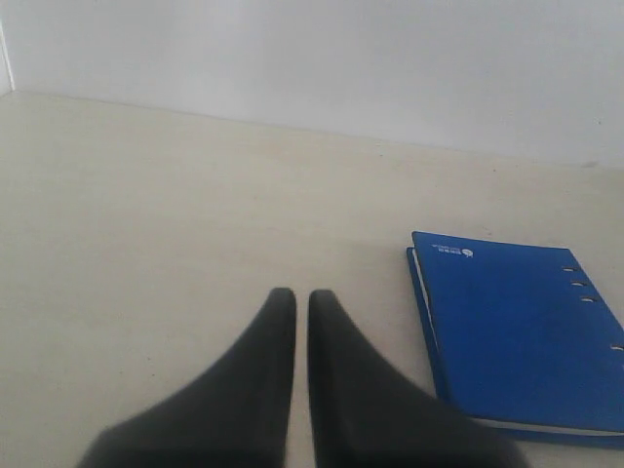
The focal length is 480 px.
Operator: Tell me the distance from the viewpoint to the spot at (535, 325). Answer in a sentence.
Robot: In this image, the depth of the spot at (535, 325) is roughly 36.7 centimetres.
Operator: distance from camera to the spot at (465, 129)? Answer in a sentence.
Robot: From where the picture was taken, the spot at (465, 129) is about 66.4 centimetres away.
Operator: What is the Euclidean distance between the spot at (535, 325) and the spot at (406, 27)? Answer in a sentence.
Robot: The estimated distance from the spot at (406, 27) to the spot at (535, 325) is 38.9 centimetres.
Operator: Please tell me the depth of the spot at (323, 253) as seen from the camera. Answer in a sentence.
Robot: The depth at the spot at (323, 253) is 44.8 centimetres.
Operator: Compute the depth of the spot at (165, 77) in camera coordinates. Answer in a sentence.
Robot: The spot at (165, 77) lies at roughly 65.7 centimetres from the camera.
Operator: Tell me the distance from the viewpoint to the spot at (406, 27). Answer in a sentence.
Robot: Seen from the camera, the spot at (406, 27) lies at a depth of 59.2 centimetres.
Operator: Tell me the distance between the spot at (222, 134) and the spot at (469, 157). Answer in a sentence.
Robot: The estimated distance from the spot at (469, 157) to the spot at (222, 134) is 34.0 centimetres.
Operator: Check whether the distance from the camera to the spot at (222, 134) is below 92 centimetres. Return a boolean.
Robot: True
